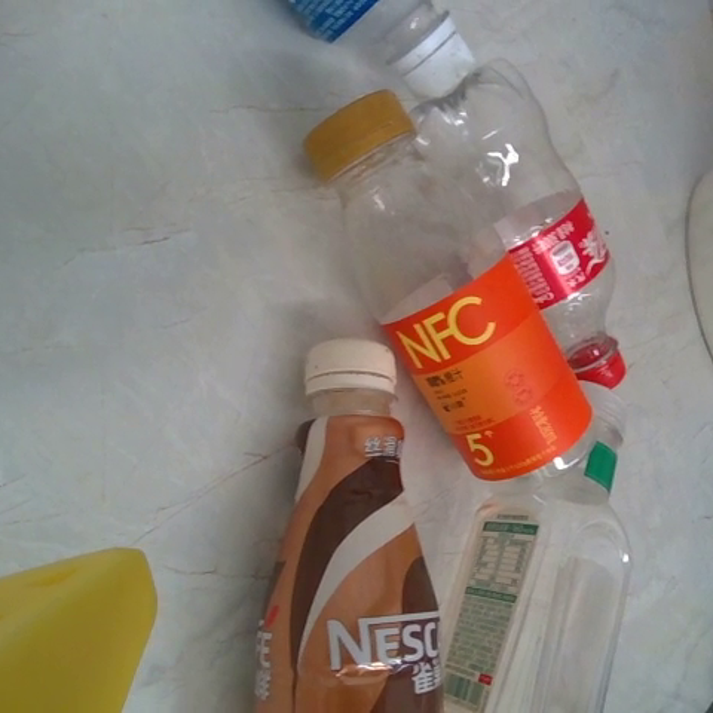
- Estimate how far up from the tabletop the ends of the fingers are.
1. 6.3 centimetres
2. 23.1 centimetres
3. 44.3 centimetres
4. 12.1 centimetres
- 4
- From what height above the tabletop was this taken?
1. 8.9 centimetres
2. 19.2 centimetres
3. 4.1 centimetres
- 2
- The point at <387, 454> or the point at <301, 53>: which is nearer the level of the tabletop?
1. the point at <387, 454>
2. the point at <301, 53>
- 2
